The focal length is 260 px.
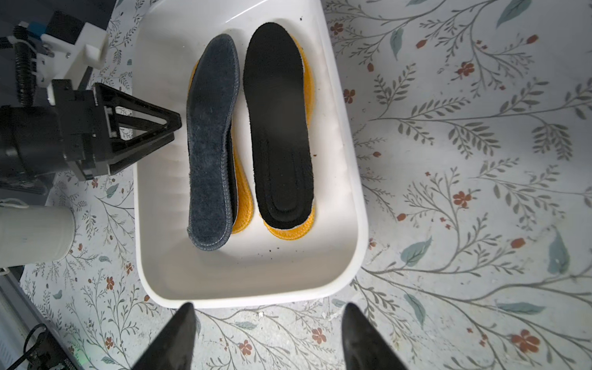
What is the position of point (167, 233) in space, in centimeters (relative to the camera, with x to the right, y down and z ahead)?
(-15.8, 5.4, 30.7)

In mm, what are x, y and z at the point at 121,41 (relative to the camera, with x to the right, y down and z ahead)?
(-325, -249, 445)

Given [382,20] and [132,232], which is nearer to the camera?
[382,20]

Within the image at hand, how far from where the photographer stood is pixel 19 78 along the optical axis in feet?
0.647

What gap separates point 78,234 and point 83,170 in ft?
1.030

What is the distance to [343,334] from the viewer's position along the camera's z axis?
0.326 ft

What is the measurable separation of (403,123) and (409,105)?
1.9 centimetres

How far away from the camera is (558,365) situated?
21.9cm

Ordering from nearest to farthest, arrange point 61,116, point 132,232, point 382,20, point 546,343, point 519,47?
1. point 61,116
2. point 546,343
3. point 519,47
4. point 382,20
5. point 132,232

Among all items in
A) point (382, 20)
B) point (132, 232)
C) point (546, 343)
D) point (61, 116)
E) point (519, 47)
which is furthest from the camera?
point (132, 232)

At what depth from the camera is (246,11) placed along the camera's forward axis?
1.062 feet

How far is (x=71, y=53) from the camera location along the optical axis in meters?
0.218

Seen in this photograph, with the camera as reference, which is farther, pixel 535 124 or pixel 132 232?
pixel 132 232

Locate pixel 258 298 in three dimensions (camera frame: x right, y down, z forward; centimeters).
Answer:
(-3.3, 8.8, 22.3)

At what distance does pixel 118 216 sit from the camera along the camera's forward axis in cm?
39.2

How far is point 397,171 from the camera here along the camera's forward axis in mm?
267

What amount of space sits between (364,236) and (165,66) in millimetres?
340

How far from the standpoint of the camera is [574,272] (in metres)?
0.220

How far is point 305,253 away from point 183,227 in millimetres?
162

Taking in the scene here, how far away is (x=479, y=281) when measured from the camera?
0.782 feet

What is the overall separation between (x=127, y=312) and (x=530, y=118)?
1.672 ft

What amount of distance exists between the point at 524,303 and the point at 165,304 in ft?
1.012

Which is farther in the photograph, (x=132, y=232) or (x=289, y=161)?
(x=132, y=232)
